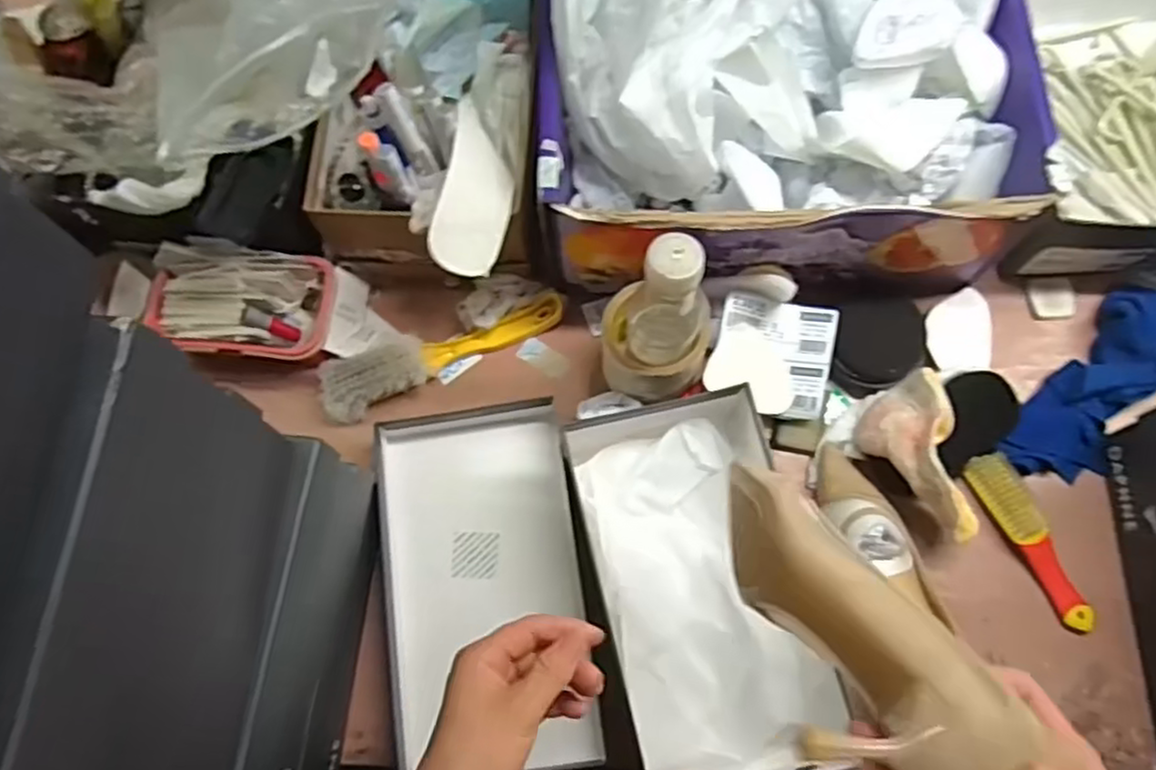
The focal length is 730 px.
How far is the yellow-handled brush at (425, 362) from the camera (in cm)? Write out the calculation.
Edges: (318, 398), (564, 309)
Actual size across the line of sight ≈ 24.4 cm
Apparent size = sqrt((564 - 318)^2 + (398 - 309)^2) = 262 px
Distance = focal length * actual size / apparent size = 730 * 24.4 / 262 = 68.0 cm
